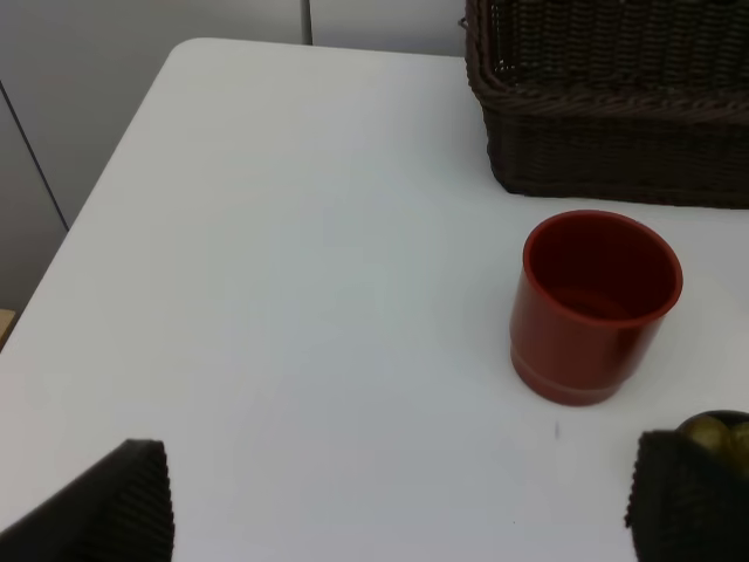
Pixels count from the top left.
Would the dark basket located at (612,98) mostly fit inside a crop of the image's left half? no
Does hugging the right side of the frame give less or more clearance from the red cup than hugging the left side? less
